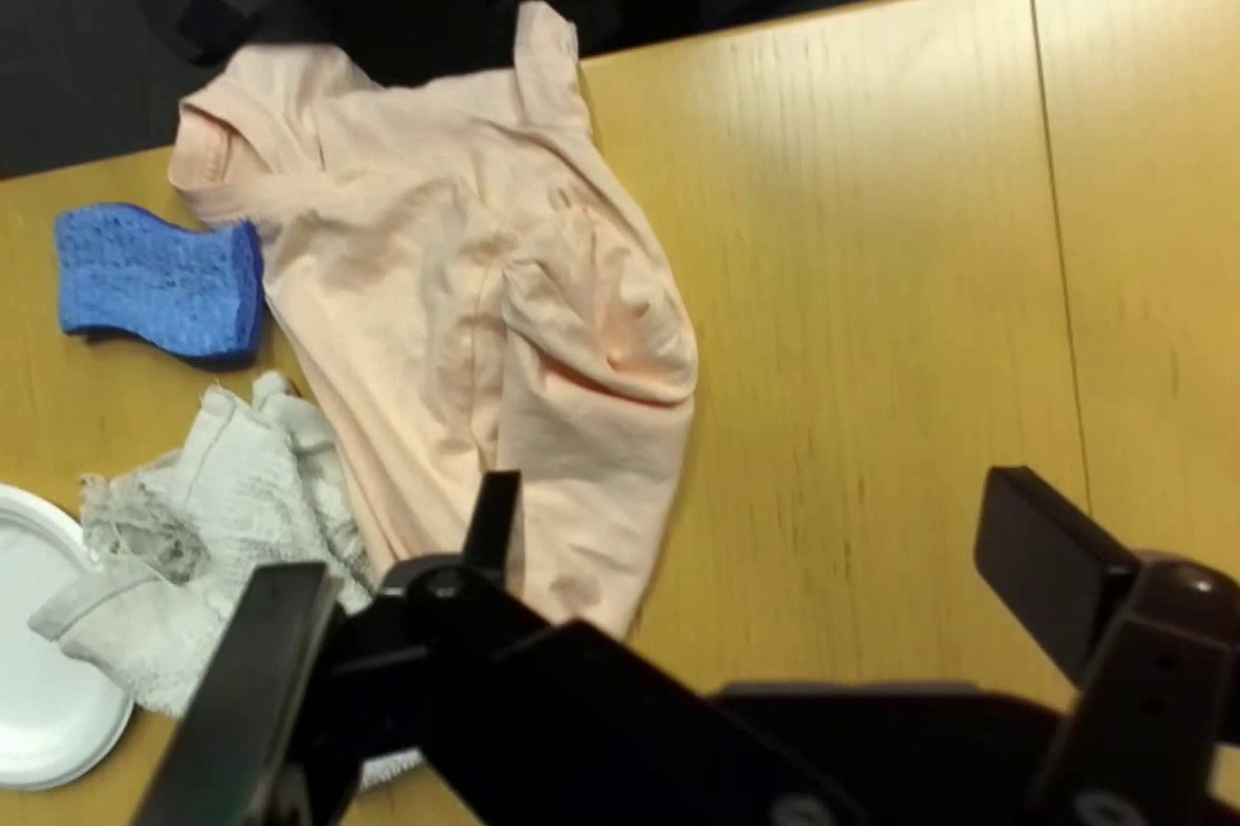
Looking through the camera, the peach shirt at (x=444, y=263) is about 41.2 cm away.
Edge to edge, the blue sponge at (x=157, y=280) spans 6.2 cm.
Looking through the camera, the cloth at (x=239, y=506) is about 38.8 cm away.
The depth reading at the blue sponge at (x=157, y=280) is 42.5 cm.
